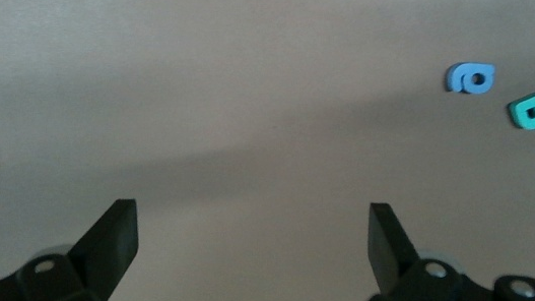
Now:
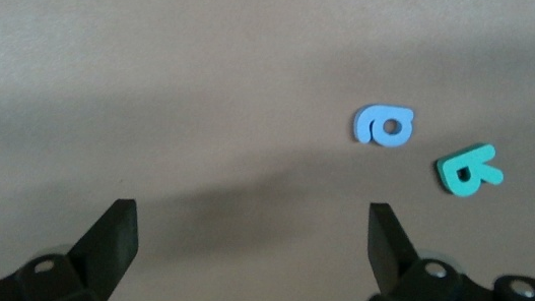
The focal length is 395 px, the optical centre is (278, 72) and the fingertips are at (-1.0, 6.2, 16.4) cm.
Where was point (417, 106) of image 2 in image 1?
[497, 62]
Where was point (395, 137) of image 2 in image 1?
[480, 87]
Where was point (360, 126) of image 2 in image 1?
[453, 80]
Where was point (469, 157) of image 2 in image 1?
out of view
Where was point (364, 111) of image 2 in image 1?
[457, 68]
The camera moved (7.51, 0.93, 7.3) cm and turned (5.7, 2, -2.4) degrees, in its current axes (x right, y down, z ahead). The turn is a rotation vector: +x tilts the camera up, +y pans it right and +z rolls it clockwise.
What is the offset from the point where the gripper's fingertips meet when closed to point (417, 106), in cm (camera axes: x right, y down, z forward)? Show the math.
Same point in image 1: (497, 62)
Lens distortion: small
Without the rotation = (497, 62) rotated by (-5.7, -2, 2.4) degrees = (479, 110)
Parallax in x = 479 - 417 = 62 px
Pixels from centre = 479 - 278 = 201 px
Depth = (focal length * move right - pixels from centre * move ahead) / parallax = (395 * 7.51 - 201 * 7.3) / 62 = (2966.45 - 1467.3) / 62 = 1499.15 / 62 = 24.2 cm
Right of the camera = (x - centre x) * depth / focal length = (417 - 278) * 24.2 / 395 = 8.5 cm
Down from the camera = (y - centre y) * depth / focal length = (106 - 72) * 24.2 / 395 = 2.1 cm
Offset = (right, down, depth) - fingertips = (8.5, 2.1, 24.2) - (-1.0, 6.2, 16.4) = (9.5, -4.1, 7.8) cm
Between the fingers? no
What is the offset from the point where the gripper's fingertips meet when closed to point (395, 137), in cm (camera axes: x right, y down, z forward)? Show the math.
Same point in image 1: (480, 87)
Lens distortion: small
Without the rotation = (480, 87) rotated by (-5.7, -2, 2.4) degrees = (463, 134)
Parallax in x = 463 - 395 = 68 px
Pixels from centre = 463 - 278 = 185 px
Depth = (focal length * move right - pixels from centre * move ahead) / parallax = (395 * 7.51 - 185 * 7.3) / 68 = (2966.45 - 1350.5) / 68 = 1615.95 / 68 = 23.8 cm
Right of the camera = (x - centre x) * depth / focal length = (395 - 278) * 23.8 / 395 = 7.0 cm
Down from the camera = (y - centre y) * depth / focal length = (137 - 72) * 23.8 / 395 = 3.9 cm
Offset = (right, down, depth) - fingertips = (7.0, 3.9, 23.8) - (-1.0, 6.2, 16.4) = (8.0, -2.3, 7.4) cm
Between the fingers? no
